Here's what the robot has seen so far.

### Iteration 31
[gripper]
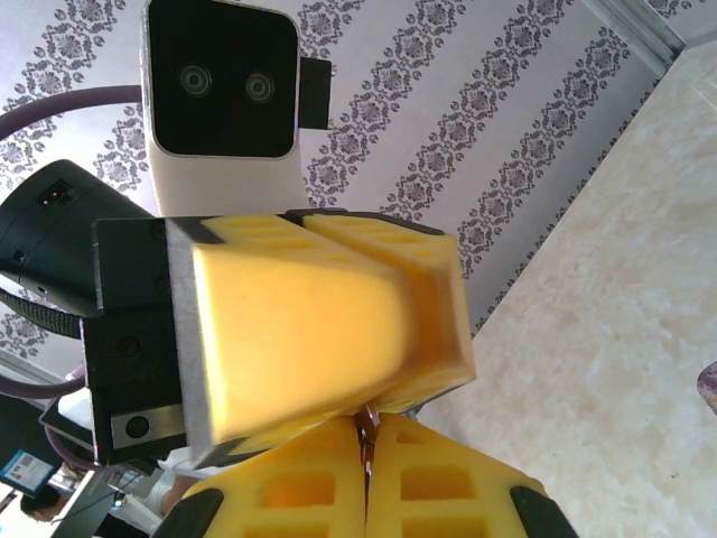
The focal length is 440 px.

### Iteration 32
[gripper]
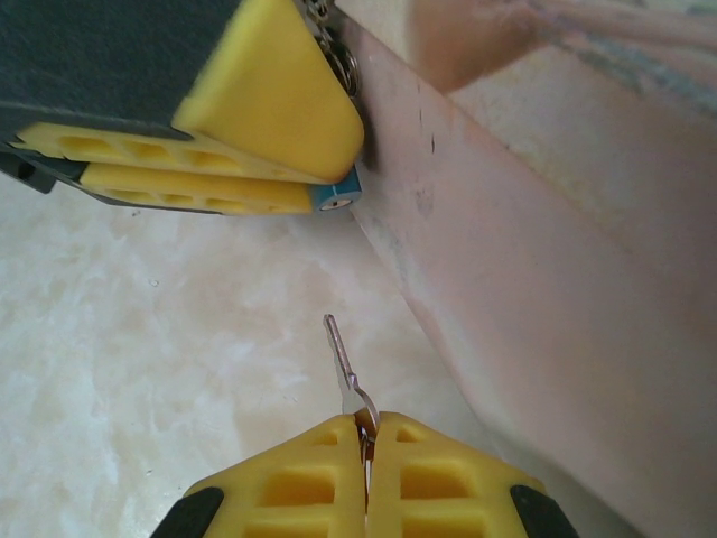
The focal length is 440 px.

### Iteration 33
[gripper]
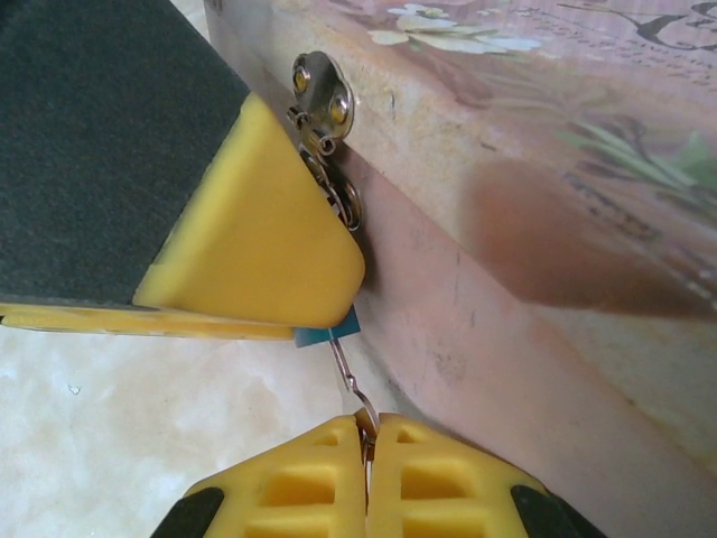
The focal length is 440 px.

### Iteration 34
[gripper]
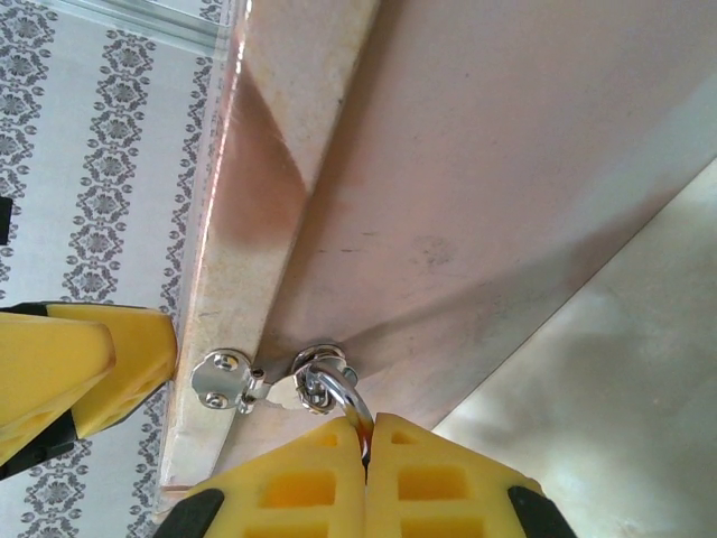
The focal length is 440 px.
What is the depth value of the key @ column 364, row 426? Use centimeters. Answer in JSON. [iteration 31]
{"answer_cm": 8.4}
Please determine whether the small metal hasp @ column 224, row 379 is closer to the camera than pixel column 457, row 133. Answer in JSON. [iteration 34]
{"answer": false}
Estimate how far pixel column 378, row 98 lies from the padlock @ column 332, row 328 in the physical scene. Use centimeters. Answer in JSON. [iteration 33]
{"answer_cm": 4.6}
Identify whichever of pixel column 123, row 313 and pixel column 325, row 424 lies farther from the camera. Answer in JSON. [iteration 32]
{"answer": "pixel column 123, row 313"}
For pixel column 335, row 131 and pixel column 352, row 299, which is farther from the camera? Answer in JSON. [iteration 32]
{"answer": "pixel column 352, row 299"}
